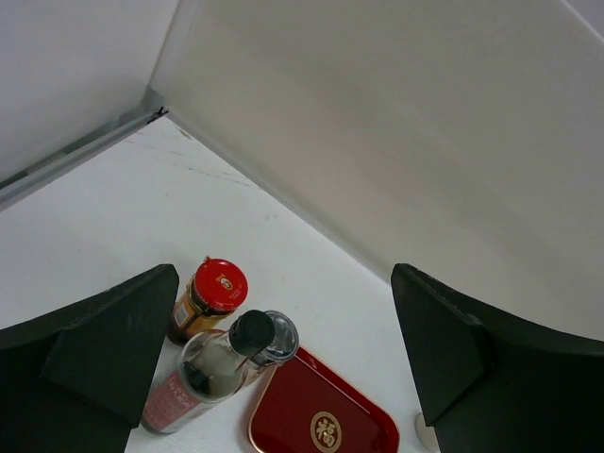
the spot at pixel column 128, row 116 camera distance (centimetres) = 74.4
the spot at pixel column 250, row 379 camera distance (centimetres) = 47.7
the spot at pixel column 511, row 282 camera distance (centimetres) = 75.3
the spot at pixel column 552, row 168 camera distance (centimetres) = 59.9
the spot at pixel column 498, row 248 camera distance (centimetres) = 71.9
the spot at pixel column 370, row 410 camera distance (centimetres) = 59.6
